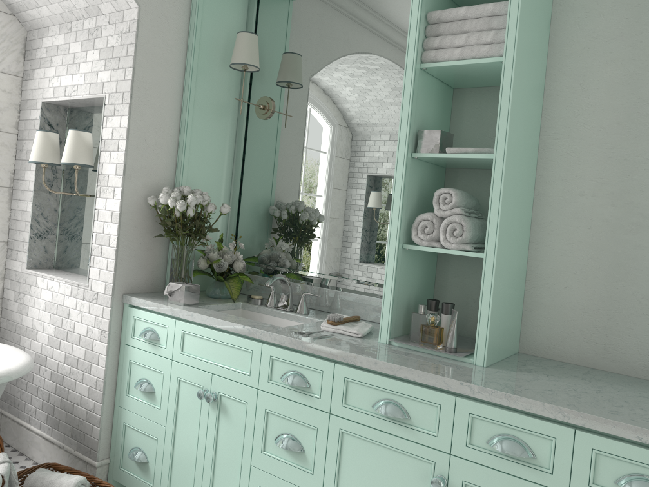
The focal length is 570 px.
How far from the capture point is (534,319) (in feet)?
8.65

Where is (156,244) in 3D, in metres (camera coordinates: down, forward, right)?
(0.01, 3.39, -0.99)

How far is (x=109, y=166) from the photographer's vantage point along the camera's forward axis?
10.6 feet

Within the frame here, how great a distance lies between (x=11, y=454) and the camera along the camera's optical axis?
3.67 metres

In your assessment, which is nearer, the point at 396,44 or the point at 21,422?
the point at 396,44

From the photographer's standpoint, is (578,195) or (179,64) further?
(179,64)

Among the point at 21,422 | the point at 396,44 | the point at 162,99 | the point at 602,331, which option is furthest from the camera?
the point at 21,422

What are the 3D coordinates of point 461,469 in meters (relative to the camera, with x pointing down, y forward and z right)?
(0.81, 2.08, 0.49)

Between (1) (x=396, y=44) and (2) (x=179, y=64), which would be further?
(2) (x=179, y=64)

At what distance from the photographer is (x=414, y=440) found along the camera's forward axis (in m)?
2.19

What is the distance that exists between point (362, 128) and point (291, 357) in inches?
53.9

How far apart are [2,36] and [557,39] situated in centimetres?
338

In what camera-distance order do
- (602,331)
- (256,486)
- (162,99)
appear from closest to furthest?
(602,331)
(256,486)
(162,99)

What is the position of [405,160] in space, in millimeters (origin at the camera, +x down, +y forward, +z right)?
(-372, 2542, 360)

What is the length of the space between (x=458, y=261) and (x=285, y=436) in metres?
1.17

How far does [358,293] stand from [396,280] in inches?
24.5

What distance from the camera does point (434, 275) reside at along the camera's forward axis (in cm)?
291

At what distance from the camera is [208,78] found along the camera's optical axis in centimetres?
349

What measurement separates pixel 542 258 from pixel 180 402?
6.30ft

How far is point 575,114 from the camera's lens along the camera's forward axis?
2.54m

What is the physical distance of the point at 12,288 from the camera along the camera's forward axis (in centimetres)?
381

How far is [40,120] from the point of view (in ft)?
12.0

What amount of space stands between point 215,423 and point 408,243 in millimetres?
1272
